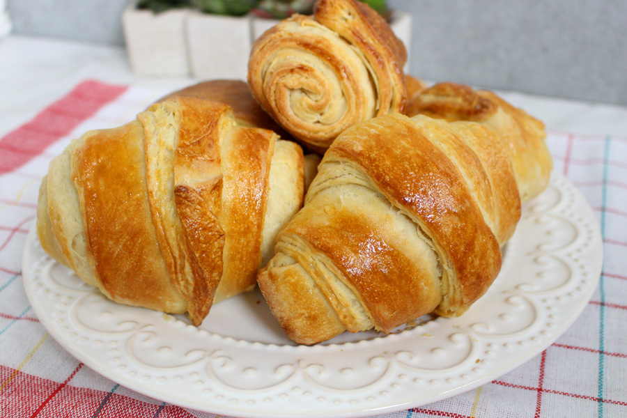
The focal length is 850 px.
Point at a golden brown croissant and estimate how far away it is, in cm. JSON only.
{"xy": [393, 228], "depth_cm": 33.9}
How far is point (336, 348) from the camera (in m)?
0.345
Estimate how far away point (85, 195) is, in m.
0.344
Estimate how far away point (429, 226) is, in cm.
33.3
